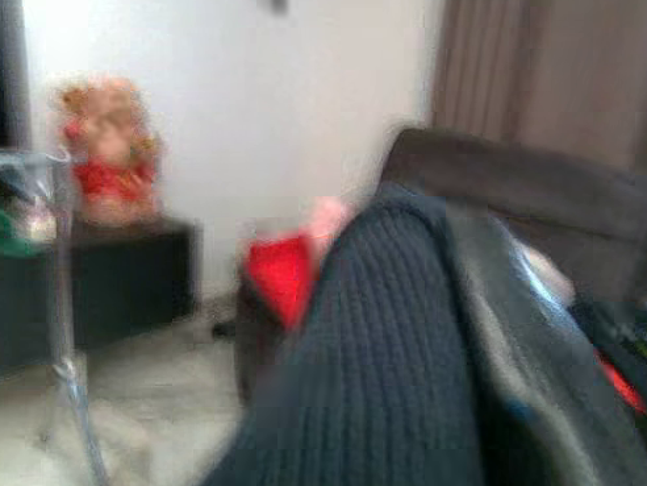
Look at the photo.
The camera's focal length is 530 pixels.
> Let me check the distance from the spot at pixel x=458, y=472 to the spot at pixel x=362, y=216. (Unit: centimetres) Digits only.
3.7
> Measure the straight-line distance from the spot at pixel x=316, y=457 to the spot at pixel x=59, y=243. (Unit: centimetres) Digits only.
117.2
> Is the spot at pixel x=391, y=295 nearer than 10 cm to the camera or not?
Yes.
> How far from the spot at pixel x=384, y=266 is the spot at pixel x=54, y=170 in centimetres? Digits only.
116.4
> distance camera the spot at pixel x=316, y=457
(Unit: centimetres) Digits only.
6.3
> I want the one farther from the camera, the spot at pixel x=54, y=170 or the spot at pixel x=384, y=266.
spot at pixel x=54, y=170
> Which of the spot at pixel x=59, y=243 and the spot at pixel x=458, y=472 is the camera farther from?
spot at pixel x=59, y=243
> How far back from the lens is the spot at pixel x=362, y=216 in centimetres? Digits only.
8.0
